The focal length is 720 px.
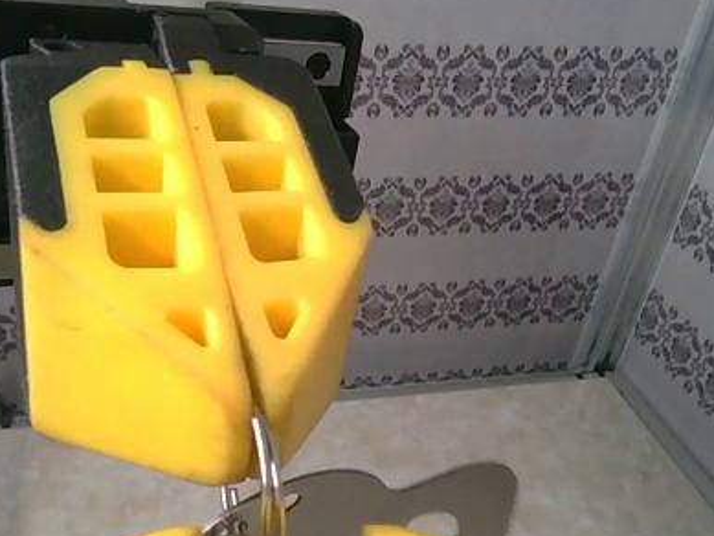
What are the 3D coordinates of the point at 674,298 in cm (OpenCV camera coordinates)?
(35.2, 3.4, 84.2)

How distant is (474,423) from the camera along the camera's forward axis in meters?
0.799

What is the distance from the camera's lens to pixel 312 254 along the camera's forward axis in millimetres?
105

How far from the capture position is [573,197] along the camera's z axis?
821 millimetres

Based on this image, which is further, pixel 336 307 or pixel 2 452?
pixel 2 452

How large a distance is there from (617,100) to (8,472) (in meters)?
0.710

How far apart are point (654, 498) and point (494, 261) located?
0.293 metres

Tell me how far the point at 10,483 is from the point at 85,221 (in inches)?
26.09

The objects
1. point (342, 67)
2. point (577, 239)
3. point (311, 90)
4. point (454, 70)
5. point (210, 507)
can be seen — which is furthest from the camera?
point (577, 239)

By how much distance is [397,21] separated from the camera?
65.8cm

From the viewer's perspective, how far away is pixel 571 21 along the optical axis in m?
0.704

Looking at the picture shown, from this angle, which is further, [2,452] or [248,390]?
[2,452]

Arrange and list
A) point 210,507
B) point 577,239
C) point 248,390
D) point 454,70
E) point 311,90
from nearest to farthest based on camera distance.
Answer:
point 248,390
point 311,90
point 210,507
point 454,70
point 577,239

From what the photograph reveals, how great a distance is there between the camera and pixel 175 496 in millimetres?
660

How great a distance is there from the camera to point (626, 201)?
2.766ft

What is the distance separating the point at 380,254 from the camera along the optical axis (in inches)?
31.28

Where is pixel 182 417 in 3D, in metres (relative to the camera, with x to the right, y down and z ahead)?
(-0.021, 0.018, 0.087)

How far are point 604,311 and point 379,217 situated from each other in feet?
1.088

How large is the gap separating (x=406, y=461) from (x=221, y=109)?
0.665m

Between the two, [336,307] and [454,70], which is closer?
[336,307]

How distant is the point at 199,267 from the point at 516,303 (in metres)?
0.825

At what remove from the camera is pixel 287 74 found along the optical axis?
0.127 meters

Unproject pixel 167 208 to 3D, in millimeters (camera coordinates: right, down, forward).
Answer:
(-26, -8, 97)
